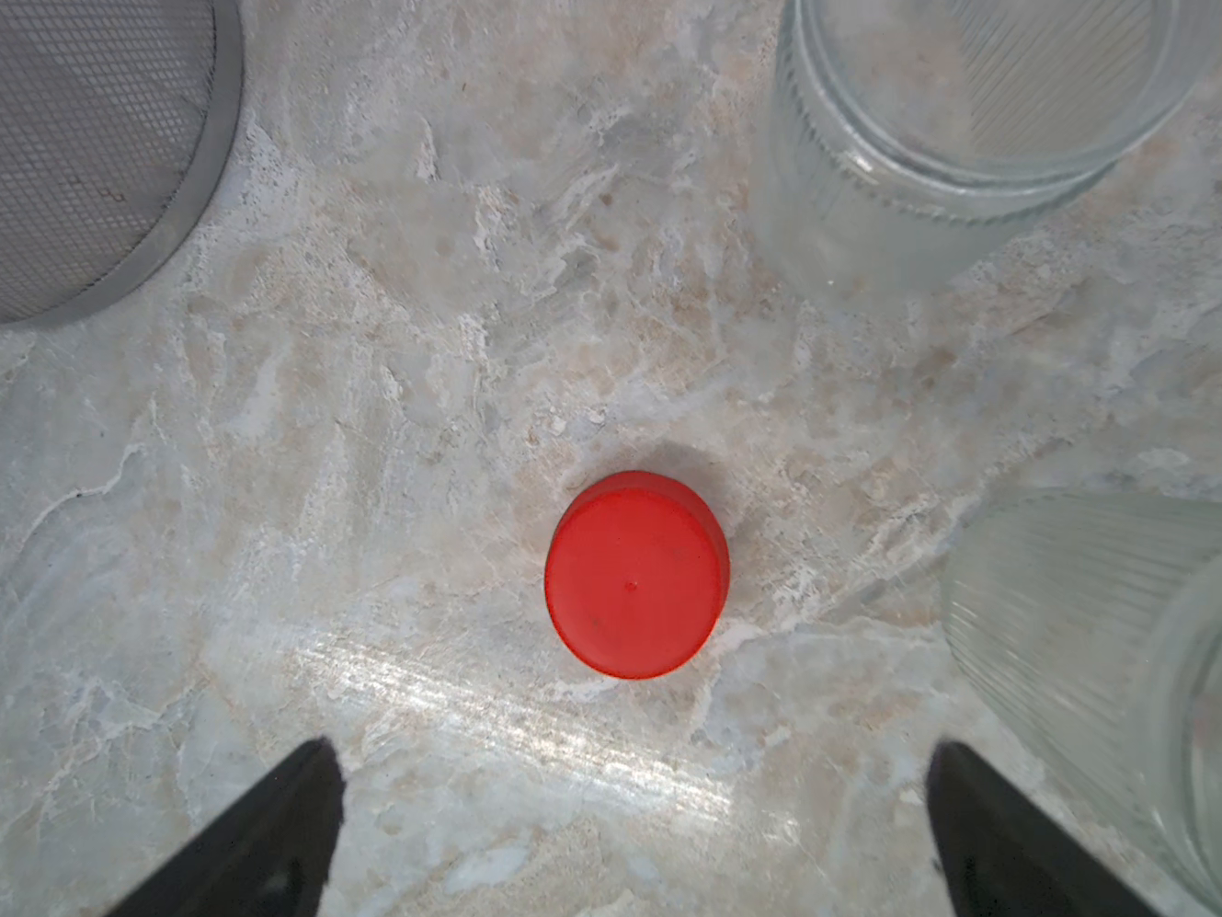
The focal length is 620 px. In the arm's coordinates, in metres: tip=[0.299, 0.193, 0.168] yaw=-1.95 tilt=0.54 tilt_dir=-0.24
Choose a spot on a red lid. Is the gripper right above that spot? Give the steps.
Red lid: pixel (637, 576)
Where the gripper would land: (676, 602)
Offset right in the image ≈ -0.014 m
Offset up in the image ≈ 0.009 m
Image right, in the arm's axes = (cos(yaw), sin(yaw)) = (cos(-1.95), sin(-1.95)) = (-0.370, -0.929)
Image up, in the arm's axes = (-sin(yaw), cos(yaw)) = (0.929, -0.370)
Move = offset right × image right + offset up × image up = -0.014 × (-0.370, -0.929) + 0.009 × (0.929, -0.370) = (0.014, 0.010) m
Goal = tip + move = (0.299, 0.193) + (0.014, 0.010) = (0.313, 0.203) m
Distance to move = √(0.014² + 0.010²) = 0.017 m
Lined up (within 0.02 m)? 0.017 < 0.02, so yes
